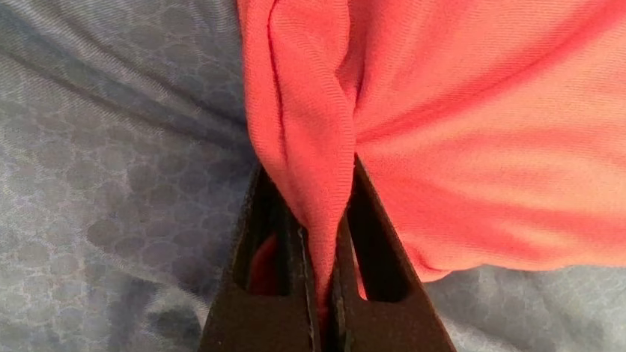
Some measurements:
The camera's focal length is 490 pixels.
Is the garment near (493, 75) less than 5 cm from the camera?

No

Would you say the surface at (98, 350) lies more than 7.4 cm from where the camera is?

Yes

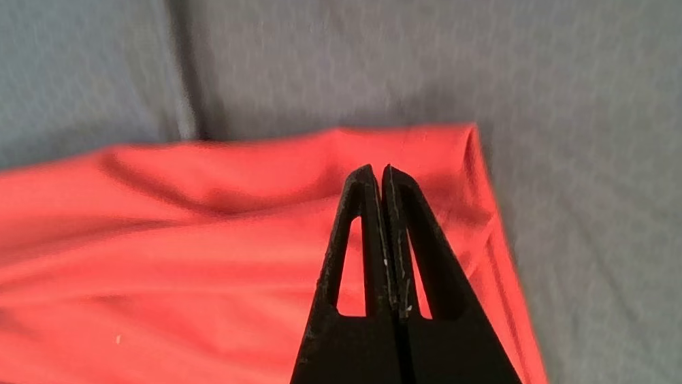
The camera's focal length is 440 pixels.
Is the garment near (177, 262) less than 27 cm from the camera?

Yes

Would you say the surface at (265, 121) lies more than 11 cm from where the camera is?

Yes

